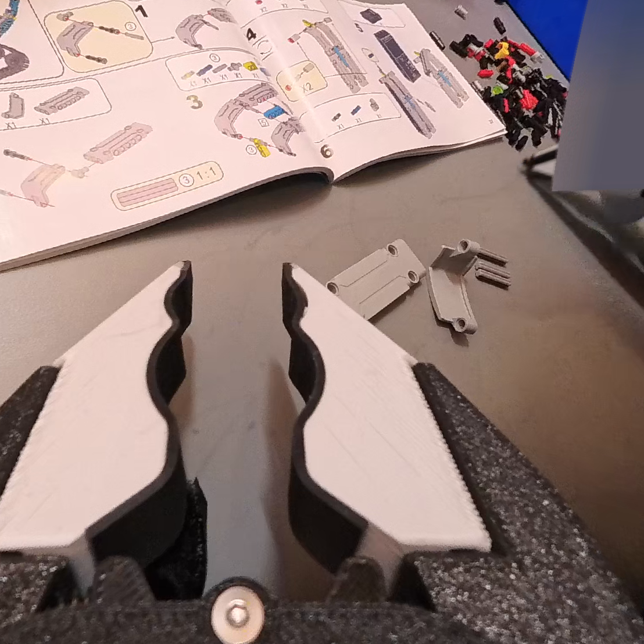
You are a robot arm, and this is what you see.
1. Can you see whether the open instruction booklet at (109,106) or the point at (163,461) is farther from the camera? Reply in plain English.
Ranking the open instruction booklet at (109,106) and the point at (163,461) by depth, the farther comes out as the open instruction booklet at (109,106).
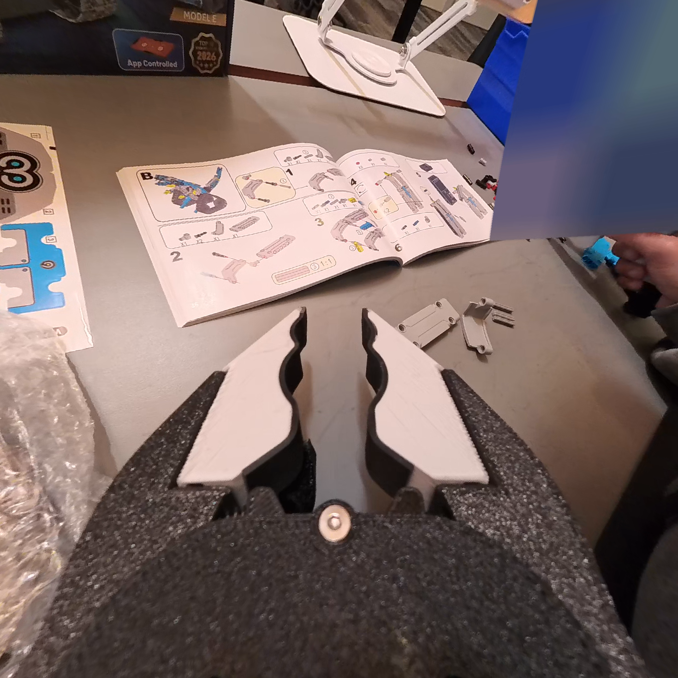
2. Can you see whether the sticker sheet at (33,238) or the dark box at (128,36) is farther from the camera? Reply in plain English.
Ranking the sticker sheet at (33,238) and the dark box at (128,36) by depth, the farther comes out as the dark box.
